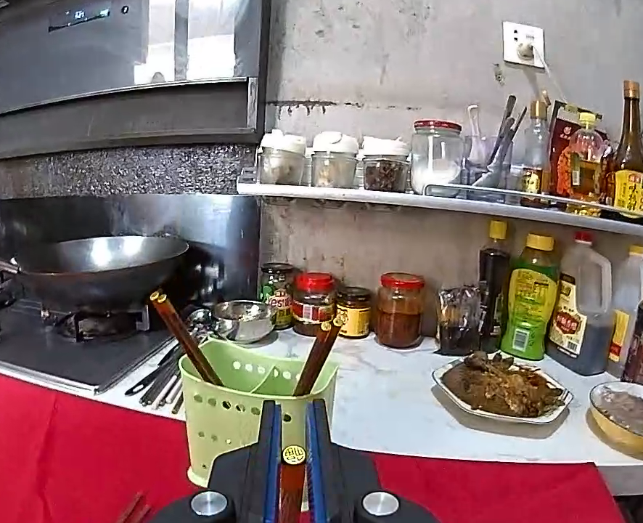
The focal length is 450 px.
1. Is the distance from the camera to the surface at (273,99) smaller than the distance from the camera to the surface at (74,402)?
no
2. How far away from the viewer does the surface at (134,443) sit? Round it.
46 centimetres
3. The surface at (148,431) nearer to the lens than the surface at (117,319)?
yes
